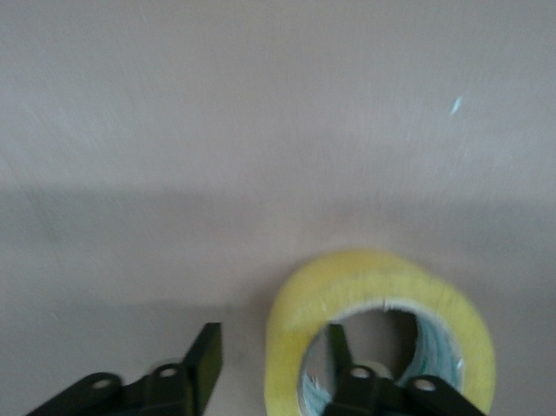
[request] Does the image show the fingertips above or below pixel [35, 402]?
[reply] Above
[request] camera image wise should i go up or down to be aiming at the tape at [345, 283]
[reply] Up
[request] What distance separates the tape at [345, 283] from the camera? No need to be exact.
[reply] 6 in
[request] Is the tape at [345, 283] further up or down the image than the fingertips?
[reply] Up
